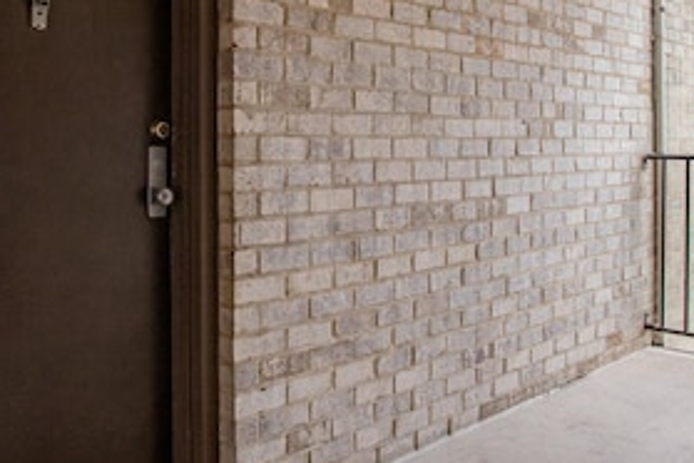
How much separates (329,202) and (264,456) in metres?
0.84

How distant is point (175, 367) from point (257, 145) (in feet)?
2.43

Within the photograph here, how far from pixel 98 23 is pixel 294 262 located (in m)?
0.96

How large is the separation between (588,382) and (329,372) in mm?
1900

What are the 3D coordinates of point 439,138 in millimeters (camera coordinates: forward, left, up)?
(3034, -351, 378)

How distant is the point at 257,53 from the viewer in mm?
2253

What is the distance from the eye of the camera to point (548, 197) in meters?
3.78

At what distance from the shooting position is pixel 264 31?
227 cm

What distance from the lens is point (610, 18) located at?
13.9 feet

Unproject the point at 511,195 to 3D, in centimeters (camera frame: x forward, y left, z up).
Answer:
(350, -72, 17)

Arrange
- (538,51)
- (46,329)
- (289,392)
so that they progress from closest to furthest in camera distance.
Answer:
(46,329) → (289,392) → (538,51)

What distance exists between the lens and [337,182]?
8.41 ft

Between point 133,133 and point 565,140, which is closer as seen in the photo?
point 133,133

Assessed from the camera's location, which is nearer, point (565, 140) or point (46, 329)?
point (46, 329)

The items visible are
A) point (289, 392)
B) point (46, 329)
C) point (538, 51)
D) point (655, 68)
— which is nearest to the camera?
point (46, 329)

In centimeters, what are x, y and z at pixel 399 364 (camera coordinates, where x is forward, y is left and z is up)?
(291, -18, -50)

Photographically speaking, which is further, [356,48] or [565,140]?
[565,140]

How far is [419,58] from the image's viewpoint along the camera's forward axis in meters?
2.90

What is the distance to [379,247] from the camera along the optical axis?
2.76 metres

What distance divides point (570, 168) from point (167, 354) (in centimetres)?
243

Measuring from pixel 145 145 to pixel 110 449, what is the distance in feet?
3.01

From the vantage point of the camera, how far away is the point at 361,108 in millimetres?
2648

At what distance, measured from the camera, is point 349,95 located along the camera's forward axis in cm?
259
